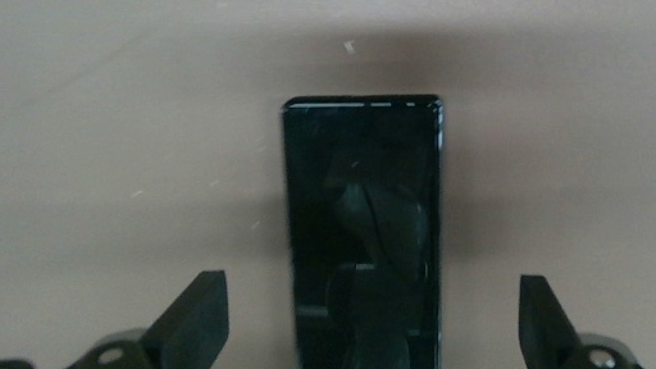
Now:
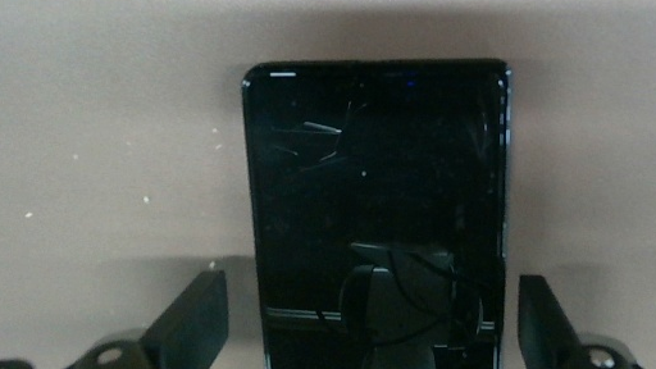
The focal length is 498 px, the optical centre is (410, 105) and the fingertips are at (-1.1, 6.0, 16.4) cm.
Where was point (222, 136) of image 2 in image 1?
[263, 128]
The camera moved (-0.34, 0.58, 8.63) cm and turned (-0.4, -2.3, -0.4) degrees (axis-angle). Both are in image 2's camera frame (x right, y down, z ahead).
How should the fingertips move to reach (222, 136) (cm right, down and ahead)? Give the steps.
In image 1: (263, 128)
Lens distortion: small
With the camera's turn undone = (263, 128) rotated by (0.4, 2.3, 0.4) degrees = (284, 123)
Parallax in x = 284 - 222 = 62 px
Pixels from centre = 284 - 410 = -126 px
Depth = (focal length * move right - pixels from centre * move ahead) / parallax = (498 * (-0.34) - (-126) * 8.63) / 62 = (-169.32 - (-1087.38)) / 62 = 918.06 / 62 = 14.8 cm
Right of the camera = (x - centre x) * depth / focal length = (222 - 410) * 14.8 / 498 = -5.6 cm
Down from the camera = (y - centre y) * depth / focal length = (136 - 105) * 14.8 / 498 = 0.9 cm
From the fingertips = (right, down, depth) - fingertips = (-5.6, 0.9, 14.8) - (-1.1, 6.0, 16.4) = (-4.5, -5.1, -1.6) cm
Is that point where the fingertips would close? no
